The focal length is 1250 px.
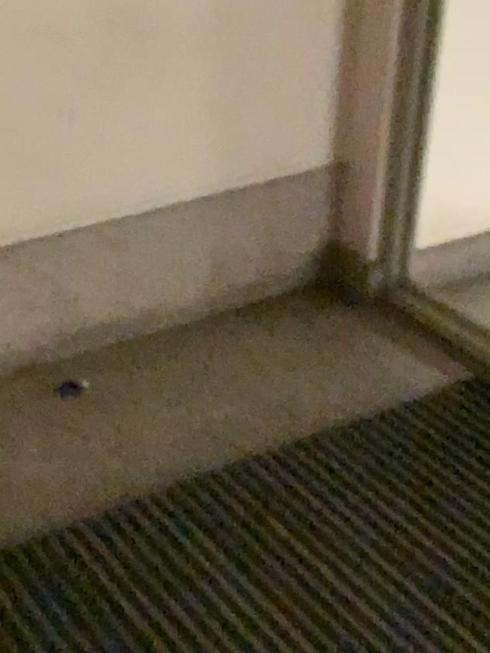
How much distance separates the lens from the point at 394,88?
2.66 metres

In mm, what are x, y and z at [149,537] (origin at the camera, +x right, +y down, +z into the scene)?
(-160, 352, 2104)

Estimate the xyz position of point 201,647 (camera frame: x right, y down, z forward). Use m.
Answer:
(-0.06, 0.48, 1.89)

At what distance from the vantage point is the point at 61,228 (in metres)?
2.45

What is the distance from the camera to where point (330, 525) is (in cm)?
216

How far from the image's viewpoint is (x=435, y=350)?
8.74 feet

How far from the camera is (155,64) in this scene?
94.6 inches

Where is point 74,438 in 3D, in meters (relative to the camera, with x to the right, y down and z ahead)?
(-0.32, 0.21, 2.34)

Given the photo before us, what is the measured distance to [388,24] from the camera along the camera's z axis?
2.60 meters

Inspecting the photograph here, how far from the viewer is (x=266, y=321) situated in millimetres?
2755

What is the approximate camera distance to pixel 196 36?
243 centimetres

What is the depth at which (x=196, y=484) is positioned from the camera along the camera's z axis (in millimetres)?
2235
